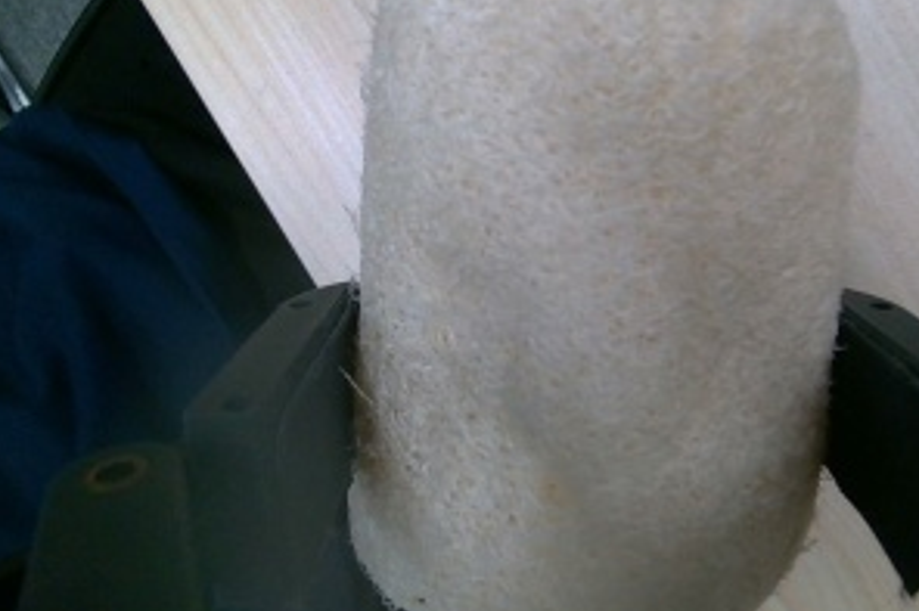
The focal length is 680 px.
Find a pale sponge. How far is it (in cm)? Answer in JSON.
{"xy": [610, 85], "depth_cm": 6.4}
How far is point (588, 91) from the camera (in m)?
0.065
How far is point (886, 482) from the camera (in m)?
0.079
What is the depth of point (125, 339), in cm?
26.0
